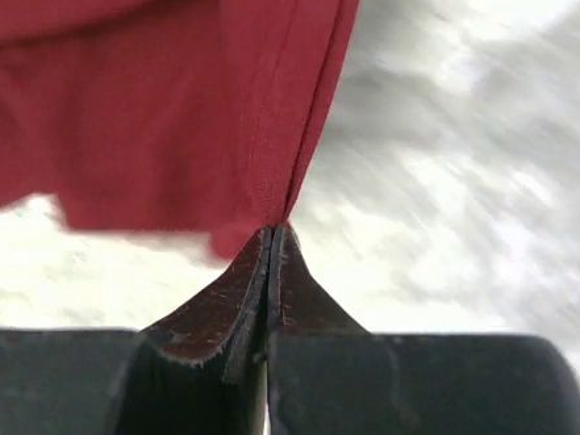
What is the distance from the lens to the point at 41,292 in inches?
11.45

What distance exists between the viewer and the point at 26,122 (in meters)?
0.242

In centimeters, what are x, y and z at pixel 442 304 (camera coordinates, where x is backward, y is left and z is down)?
(-28.8, -8.4, 4.7)

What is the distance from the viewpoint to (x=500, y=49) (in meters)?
0.226

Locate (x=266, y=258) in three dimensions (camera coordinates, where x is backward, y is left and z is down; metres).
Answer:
(-0.119, 0.005, 0.009)

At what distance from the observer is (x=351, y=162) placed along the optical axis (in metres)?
0.252

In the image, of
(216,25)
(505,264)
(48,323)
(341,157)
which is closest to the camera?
(216,25)

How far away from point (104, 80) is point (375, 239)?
0.509ft

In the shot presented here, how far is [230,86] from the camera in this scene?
0.227m

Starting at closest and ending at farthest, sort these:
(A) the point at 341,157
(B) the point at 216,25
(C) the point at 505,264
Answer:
(B) the point at 216,25 → (A) the point at 341,157 → (C) the point at 505,264

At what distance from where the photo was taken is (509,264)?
10.86 inches

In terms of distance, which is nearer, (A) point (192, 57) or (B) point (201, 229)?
(A) point (192, 57)

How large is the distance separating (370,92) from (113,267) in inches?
6.44

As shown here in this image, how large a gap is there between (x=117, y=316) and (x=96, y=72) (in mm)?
137

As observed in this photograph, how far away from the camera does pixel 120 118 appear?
24.5 centimetres

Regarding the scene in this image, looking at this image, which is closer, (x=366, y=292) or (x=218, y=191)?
(x=218, y=191)

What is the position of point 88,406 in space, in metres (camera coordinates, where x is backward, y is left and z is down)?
(-0.032, 0.012, 0.011)

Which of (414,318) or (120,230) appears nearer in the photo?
(120,230)

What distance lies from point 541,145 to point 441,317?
10.8cm

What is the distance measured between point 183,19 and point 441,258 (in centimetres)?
17.6

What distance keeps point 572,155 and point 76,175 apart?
24.2 cm

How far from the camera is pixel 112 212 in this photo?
263 mm

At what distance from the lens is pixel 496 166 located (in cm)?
25.1
